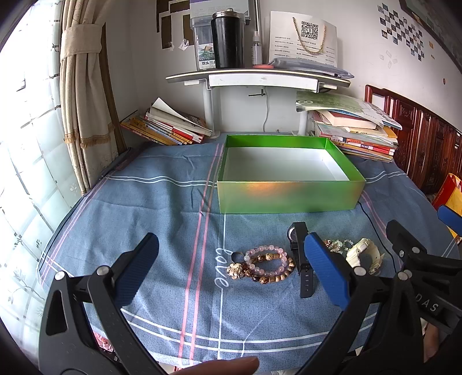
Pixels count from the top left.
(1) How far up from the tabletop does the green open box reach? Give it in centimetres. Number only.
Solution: 7.2
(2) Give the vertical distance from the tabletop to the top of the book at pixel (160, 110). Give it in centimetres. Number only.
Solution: 15.9
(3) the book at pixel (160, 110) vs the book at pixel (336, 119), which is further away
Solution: book at pixel (160, 110)
